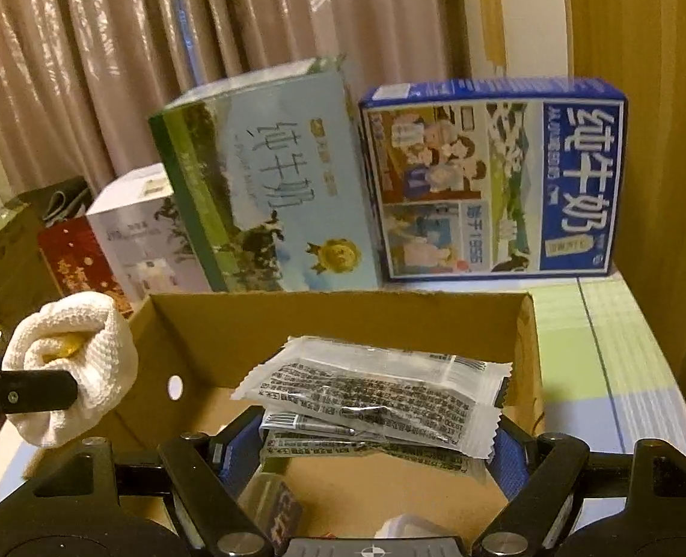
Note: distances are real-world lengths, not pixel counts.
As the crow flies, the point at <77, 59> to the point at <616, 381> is 1.69 m.
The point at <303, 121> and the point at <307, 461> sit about 0.31 m from each other.
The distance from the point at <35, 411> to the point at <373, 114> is 0.39 m.
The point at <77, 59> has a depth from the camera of 1.22 m.
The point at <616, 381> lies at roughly 0.36 m from the camera.
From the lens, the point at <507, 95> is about 0.40 m away.
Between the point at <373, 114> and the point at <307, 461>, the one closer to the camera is the point at <307, 461>.
